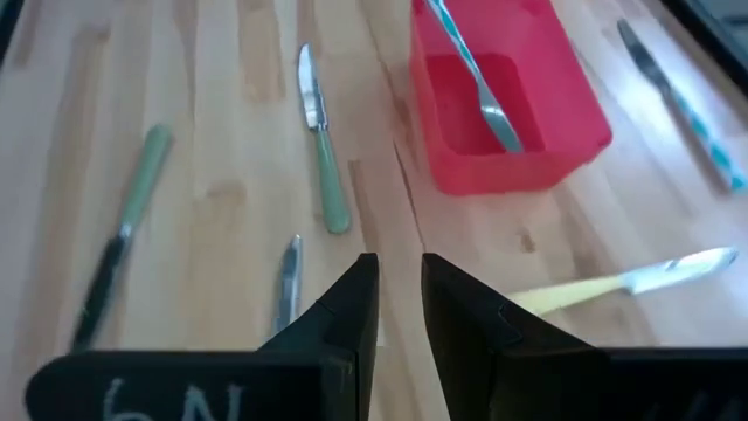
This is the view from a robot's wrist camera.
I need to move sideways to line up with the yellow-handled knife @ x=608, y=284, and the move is 16.4 cm to the right.
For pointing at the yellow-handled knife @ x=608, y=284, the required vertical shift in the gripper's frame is down.
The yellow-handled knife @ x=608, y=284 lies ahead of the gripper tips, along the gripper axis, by 14.5 cm.
